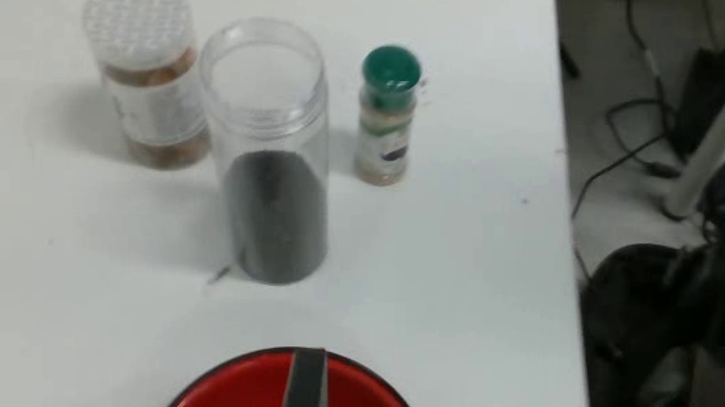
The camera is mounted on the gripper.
In the real scene, the jar at (264,84) and the white lid at (135,15) are separated by 13.0 centimeters, point to point.
When the white lid at (135,15) and the jar at (264,84) are compared by camera distance, the farther is the white lid.
A gripper closing on the jar at (264,84) needs an opening of about 6.1 centimeters.
